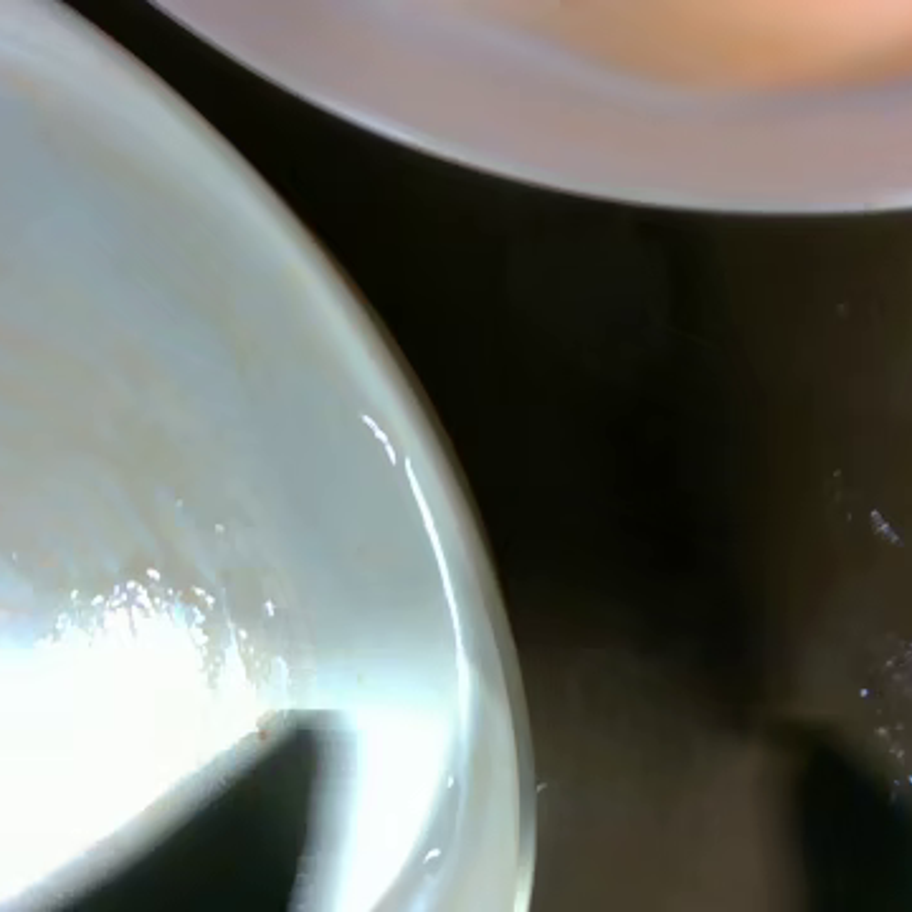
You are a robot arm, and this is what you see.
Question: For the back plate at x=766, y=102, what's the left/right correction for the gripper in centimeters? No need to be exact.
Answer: 2 centimetres to the right

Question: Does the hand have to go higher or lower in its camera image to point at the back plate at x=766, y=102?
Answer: up

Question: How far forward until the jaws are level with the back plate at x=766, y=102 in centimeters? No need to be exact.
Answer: 2 centimetres

